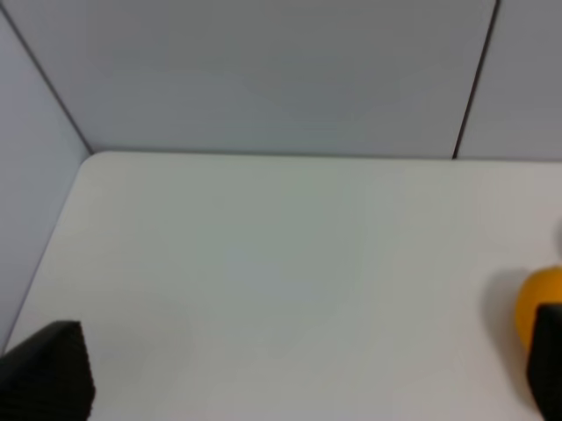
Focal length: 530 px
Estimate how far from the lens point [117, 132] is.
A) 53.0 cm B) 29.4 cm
A
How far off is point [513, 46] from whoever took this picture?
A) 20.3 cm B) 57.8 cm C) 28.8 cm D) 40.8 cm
D
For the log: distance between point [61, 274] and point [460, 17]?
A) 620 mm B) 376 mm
B
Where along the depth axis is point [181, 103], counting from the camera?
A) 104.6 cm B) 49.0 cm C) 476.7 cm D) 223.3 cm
B
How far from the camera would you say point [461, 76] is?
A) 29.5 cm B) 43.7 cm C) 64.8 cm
B
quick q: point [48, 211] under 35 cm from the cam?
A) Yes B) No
B
